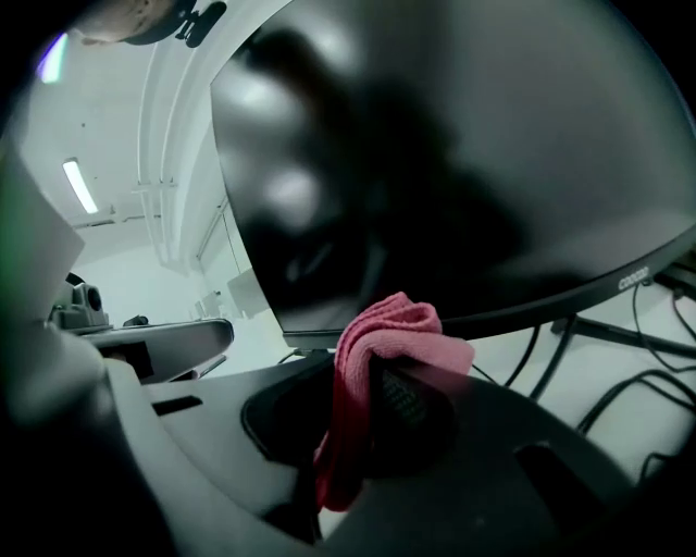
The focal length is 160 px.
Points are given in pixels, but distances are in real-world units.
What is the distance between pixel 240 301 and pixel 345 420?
965mm

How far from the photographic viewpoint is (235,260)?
1.308 meters

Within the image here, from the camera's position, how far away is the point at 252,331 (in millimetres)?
591

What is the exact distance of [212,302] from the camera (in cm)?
113.3

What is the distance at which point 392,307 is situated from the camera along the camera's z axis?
103 mm

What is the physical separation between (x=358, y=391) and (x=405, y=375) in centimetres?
3.2

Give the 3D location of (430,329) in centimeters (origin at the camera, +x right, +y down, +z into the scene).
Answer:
(4.7, 3.3, 9.1)

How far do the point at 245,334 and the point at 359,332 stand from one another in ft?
2.238

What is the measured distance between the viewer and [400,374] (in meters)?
0.075

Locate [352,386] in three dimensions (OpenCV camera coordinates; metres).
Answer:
(0.001, 0.066, 0.086)

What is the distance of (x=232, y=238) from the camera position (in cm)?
125.9

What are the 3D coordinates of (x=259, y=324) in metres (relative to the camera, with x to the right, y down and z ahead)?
(-0.403, 0.219, 0.647)

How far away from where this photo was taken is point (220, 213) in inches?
49.72

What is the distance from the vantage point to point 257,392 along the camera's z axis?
2.00 inches

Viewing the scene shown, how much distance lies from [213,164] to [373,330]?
1365mm

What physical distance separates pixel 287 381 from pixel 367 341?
0.156 ft

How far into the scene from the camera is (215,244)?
149.7 centimetres
